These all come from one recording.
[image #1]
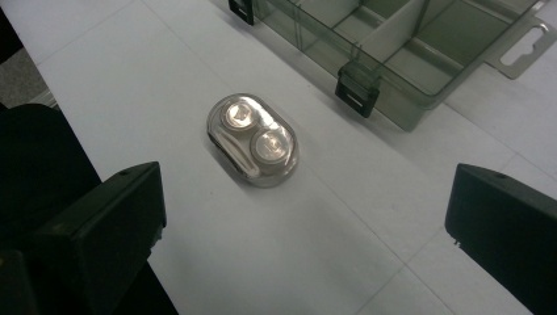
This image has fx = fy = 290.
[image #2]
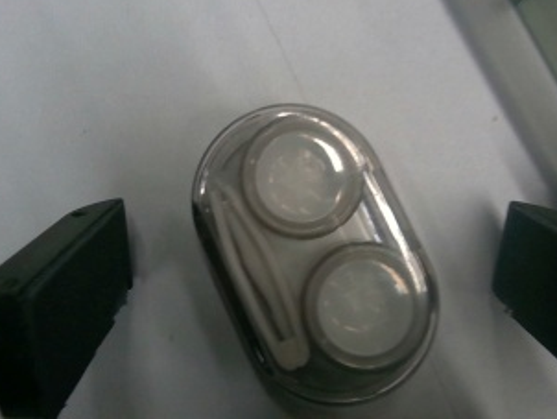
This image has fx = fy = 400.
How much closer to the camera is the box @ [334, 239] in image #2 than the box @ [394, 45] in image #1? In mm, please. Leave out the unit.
106

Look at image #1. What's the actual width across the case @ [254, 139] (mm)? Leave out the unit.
40

